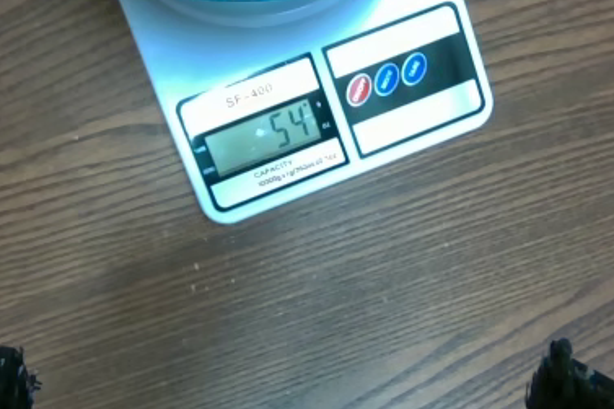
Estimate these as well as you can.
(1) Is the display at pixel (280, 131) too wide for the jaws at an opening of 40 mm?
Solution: no
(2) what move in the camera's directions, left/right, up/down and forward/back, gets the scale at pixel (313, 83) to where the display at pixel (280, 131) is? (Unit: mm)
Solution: left by 15, down by 22 and forward by 2
